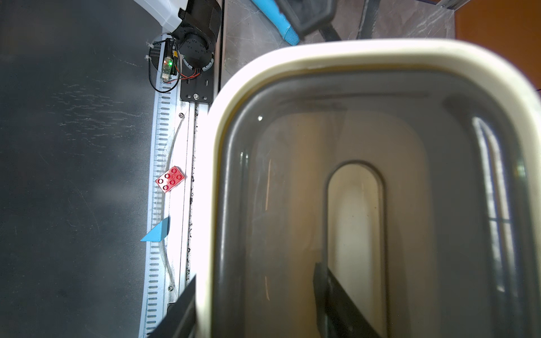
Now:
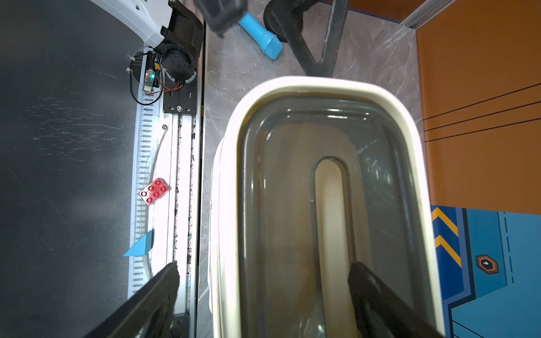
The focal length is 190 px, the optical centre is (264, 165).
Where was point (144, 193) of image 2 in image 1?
[160, 181]
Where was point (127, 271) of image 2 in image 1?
[144, 255]
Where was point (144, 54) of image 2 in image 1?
[163, 41]
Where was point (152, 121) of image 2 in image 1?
[169, 109]
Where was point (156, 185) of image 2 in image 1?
[172, 173]
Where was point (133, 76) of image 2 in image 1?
[151, 63]
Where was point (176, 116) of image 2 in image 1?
[192, 104]
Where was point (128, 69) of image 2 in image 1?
[146, 57]
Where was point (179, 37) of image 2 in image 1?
[197, 20]
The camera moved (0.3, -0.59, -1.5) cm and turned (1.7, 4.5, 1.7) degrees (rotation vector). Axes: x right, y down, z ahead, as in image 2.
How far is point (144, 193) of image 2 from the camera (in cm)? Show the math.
In image 1: (160, 181)
Lens distortion: small
Corrected for the turn = (160, 181) rotated by (-1.7, -4.5, -1.7) degrees = (140, 191)
Disparity in x = 140 - 144 = -4 px, too small to triangulate
Depth ≈ 38.7 cm
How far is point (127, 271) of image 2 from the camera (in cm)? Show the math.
In image 1: (144, 255)
Lens distortion: small, but non-square pixels can throw off triangulation
Depth ≈ 38.7 cm
